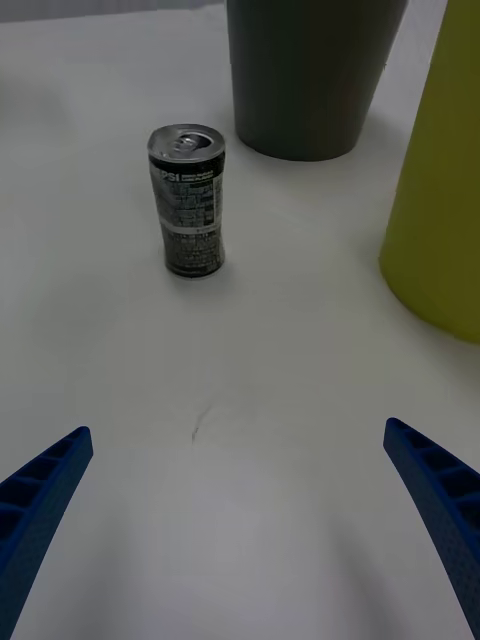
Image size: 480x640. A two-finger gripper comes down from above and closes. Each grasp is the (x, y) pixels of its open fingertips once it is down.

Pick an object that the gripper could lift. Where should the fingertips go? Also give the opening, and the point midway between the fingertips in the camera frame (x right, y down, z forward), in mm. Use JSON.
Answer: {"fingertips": [[135, 181], [237, 183]], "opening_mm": 72, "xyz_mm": [-34, -100, 278]}

